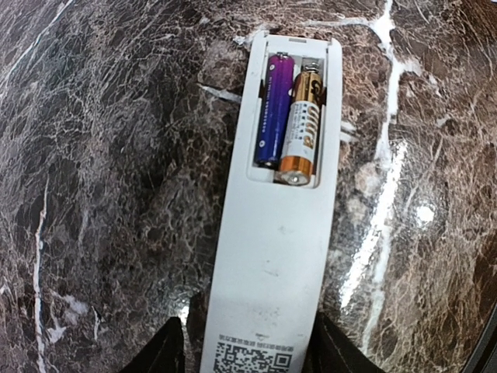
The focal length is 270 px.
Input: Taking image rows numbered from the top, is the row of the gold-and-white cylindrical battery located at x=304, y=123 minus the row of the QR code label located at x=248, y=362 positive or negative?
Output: negative
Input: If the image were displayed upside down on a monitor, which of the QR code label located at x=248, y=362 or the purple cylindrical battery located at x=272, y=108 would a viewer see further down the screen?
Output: the purple cylindrical battery
